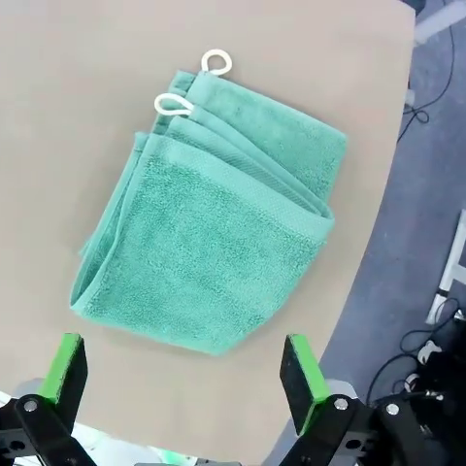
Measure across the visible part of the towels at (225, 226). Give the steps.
True span: about 18.8 cm
Endpoints: (119, 177), (309, 265)
Apparent span = sqrt((309 - 119)^2 + (265 - 177)^2) = 209 px
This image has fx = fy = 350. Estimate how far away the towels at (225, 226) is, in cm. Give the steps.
Depth = focal length * true span / apparent span = 350 * 18.8 / 209 = 31.5 cm
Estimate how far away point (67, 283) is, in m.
0.356
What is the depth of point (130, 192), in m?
0.296
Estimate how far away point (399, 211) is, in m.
1.173
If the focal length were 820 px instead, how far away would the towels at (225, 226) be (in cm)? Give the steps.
Depth = focal length * true span / apparent span = 820 * 18.8 / 209 = 73.8 cm
